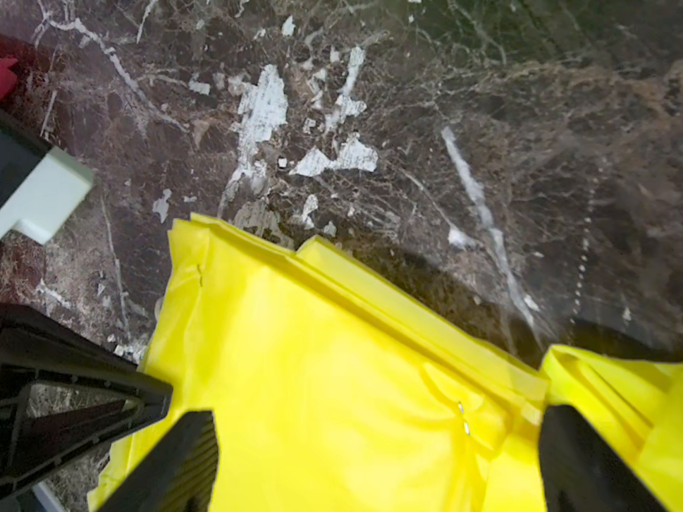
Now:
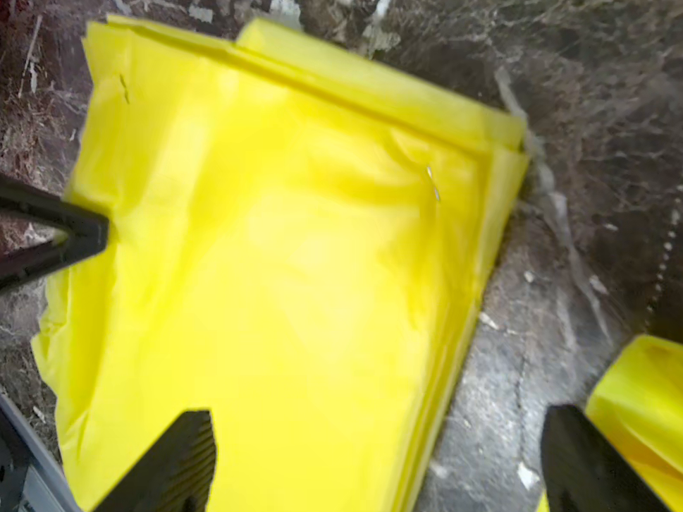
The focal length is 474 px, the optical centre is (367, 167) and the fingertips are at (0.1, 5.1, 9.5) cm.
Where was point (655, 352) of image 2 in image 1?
[567, 358]
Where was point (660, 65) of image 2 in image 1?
[566, 123]
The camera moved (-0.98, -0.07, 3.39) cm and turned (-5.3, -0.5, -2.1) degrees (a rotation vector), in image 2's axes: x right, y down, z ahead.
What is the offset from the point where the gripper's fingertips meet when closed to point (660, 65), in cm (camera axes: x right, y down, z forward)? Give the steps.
In image 1: (566, 123)
Lens distortion: small
Corrected for the turn = (566, 123) rotated by (5.3, 0.5, 2.1) degrees = (576, 86)
Parallax in x = 576 - 660 = -84 px
Pixels from centre = 576 - 367 = 209 px
Depth = (focal length * move right - pixels from centre * move ahead) / parallax = (474 * (-0.98) - 209 * 3.39) / (-84) = (-464.52 - 708.51) / (-84) = -1173.03 / (-84) = 14.0 cm
Right of the camera: about 8.7 cm
Down from the camera: about -2.8 cm
Offset = (right, down, depth) - fingertips = (8.7, -2.8, 14.0) - (0.1, 5.1, 9.5) = (8.6, -7.9, 4.5) cm
Between the fingers? no
